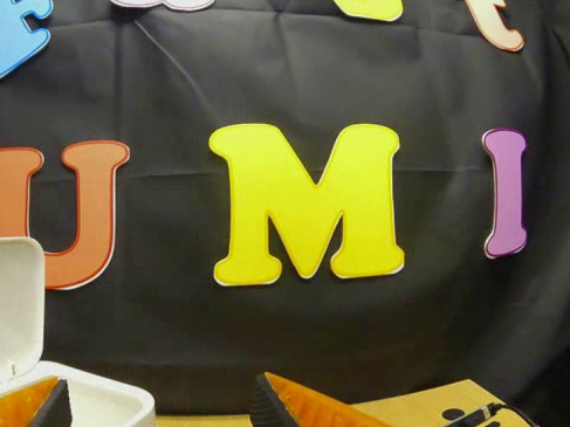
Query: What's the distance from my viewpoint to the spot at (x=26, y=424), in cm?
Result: approx. 8 centimeters
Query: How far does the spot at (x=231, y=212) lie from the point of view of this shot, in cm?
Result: approx. 59 centimeters
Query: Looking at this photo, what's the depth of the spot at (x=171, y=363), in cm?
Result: approx. 56 centimeters
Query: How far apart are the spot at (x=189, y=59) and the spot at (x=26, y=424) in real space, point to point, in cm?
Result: approx. 67 centimeters
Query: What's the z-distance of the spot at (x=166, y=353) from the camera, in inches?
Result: approx. 22 inches
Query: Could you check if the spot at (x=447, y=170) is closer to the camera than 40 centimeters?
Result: no
